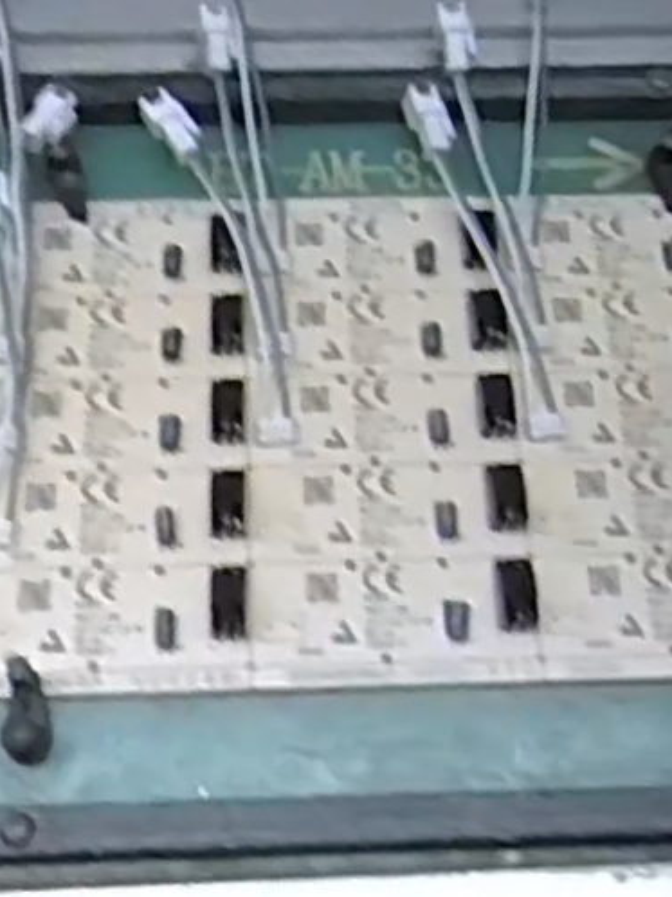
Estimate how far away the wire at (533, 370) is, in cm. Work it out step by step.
Endpoints: (415, 81), (551, 439)
Real span: about 9.6 cm
Apparent span = sqrt((551 - 415)^2 + (439 - 81)^2) = 383 px
Focal length: about 1230 px
Distance from the camera = focal length * real span / apparent span = 1230 * 9.6 / 383 = 30.8 cm
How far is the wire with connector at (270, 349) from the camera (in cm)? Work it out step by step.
Endpoints: (163, 87), (293, 444)
Real span: about 9.6 cm
Apparent span = sqrt((293 - 163)^2 + (444 - 87)^2) = 380 px
Distance from the camera = focal length * real span / apparent span = 1230 * 9.6 / 380 = 31.1 cm
